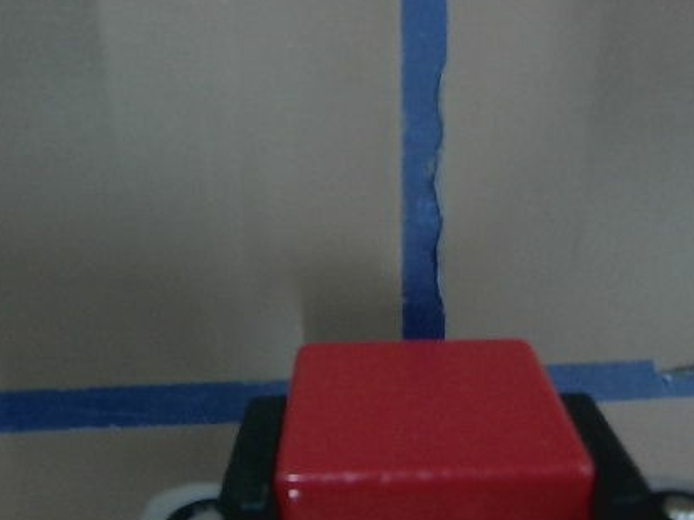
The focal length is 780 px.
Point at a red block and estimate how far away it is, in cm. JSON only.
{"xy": [428, 450], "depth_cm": 12.7}
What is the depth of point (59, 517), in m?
0.180
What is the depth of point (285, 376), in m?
0.178
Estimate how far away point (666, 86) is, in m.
0.173
